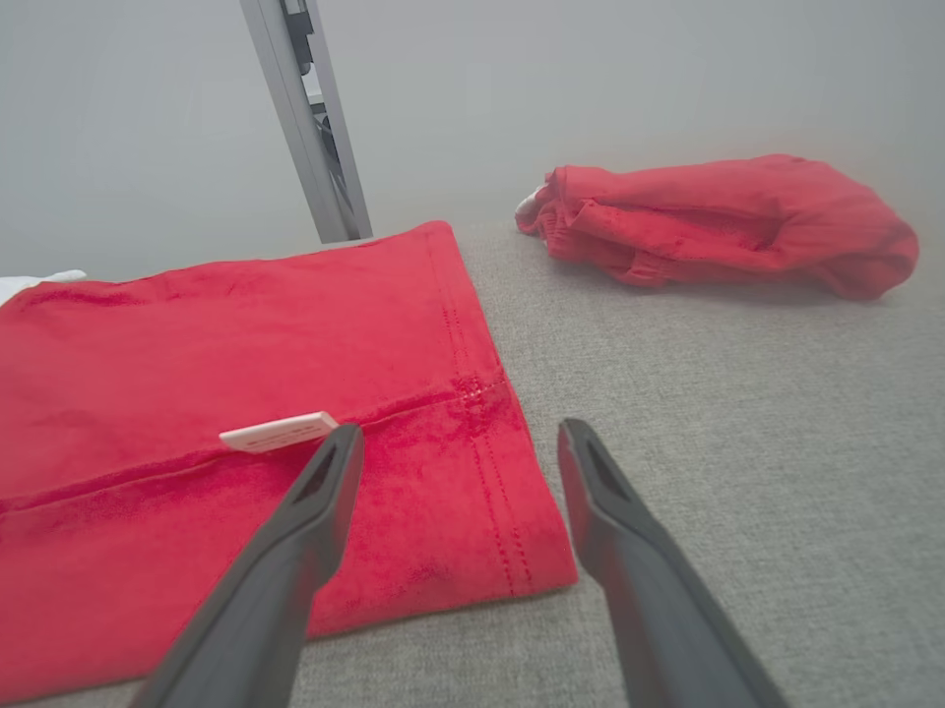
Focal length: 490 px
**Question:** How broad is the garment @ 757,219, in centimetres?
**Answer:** 5.0 centimetres

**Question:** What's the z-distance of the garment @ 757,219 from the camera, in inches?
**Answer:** 7.9 inches

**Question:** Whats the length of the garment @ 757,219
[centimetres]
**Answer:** 19.4 centimetres

